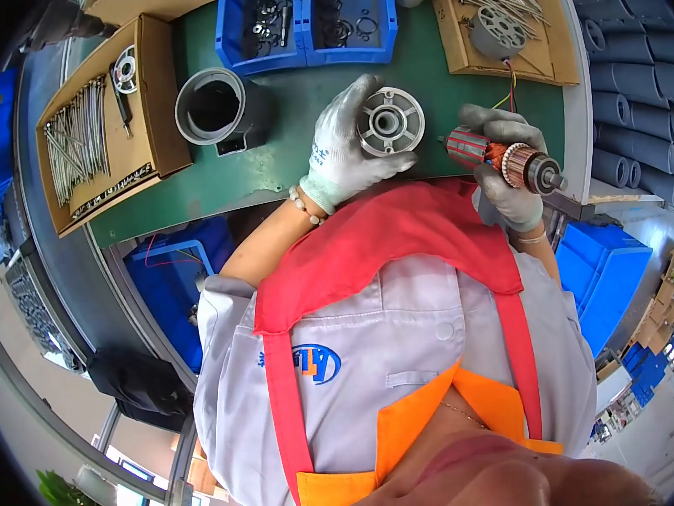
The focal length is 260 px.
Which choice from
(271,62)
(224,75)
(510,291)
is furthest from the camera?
(271,62)

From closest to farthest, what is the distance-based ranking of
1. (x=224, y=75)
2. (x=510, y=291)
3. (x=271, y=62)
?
(x=510, y=291)
(x=224, y=75)
(x=271, y=62)

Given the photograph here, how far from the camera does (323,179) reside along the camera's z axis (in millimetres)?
277

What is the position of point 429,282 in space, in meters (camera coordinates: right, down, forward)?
(0.073, 0.024, 0.197)

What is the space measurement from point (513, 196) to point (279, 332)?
0.23m

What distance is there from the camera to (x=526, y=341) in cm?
15.6

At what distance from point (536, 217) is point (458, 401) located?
0.712ft

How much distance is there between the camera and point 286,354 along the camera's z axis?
7.03 inches

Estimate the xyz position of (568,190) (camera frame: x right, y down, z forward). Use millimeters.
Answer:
(436, -120, 333)

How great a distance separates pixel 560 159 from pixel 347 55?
42.7 cm

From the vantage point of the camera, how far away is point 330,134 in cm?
24.3

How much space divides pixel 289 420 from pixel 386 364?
7.9cm

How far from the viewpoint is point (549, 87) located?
0.885ft

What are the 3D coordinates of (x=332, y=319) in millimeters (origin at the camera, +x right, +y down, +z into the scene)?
(-4, 50, 191)

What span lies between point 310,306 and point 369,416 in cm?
9.0

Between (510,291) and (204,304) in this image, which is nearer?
(510,291)

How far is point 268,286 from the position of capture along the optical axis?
0.778 ft

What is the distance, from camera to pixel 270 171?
0.36 metres

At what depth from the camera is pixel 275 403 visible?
0.524 ft

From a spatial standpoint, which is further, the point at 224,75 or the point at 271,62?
the point at 271,62

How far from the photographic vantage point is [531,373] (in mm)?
142

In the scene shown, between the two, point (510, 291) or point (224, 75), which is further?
point (224, 75)

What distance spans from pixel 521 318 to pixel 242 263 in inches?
12.09
